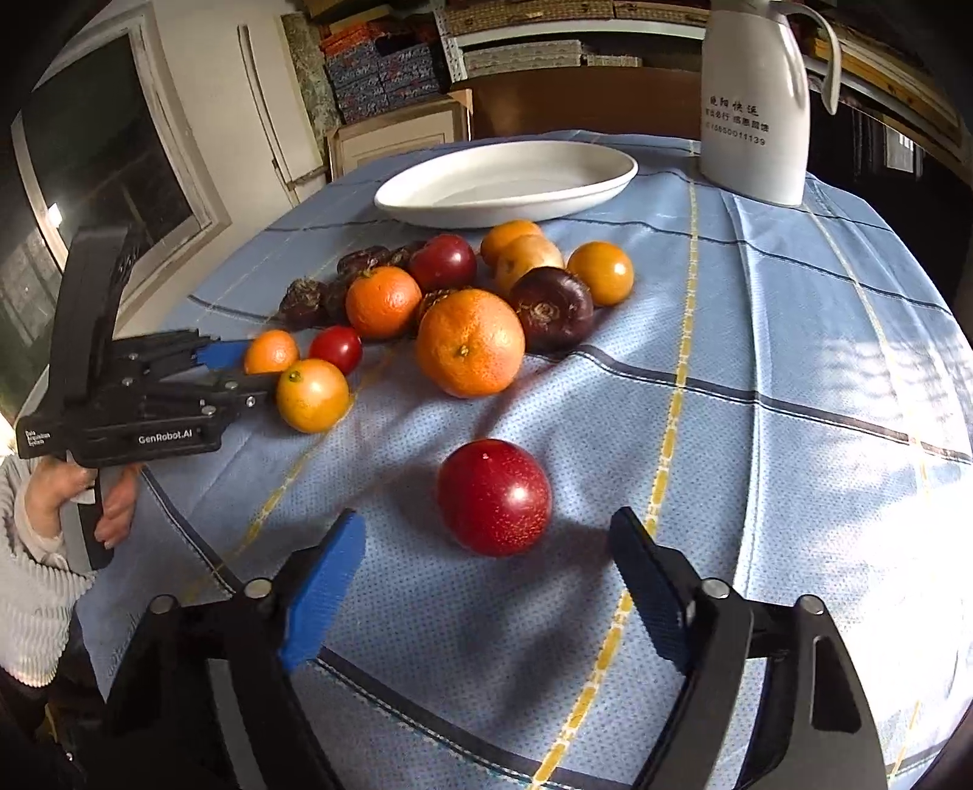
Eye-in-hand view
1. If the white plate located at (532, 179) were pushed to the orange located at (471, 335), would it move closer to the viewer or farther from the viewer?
closer
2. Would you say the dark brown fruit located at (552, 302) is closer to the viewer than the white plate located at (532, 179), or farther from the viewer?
closer
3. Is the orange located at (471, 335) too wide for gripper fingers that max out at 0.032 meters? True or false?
true
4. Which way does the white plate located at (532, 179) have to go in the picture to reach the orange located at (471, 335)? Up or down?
down
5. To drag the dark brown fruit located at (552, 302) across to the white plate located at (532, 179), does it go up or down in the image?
up
